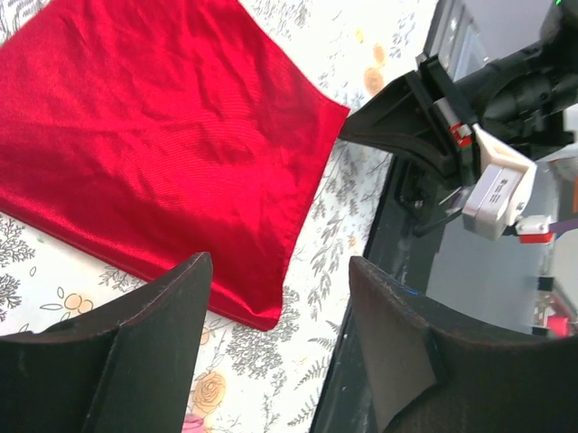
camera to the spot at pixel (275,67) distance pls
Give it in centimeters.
32.1 cm, roughly.

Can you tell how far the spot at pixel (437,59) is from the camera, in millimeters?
It's 284 mm away.

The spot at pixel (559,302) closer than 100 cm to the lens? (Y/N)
Y

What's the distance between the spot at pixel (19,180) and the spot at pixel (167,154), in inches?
About 3.5 in.

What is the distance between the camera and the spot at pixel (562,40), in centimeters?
Maybe 22.0 cm.

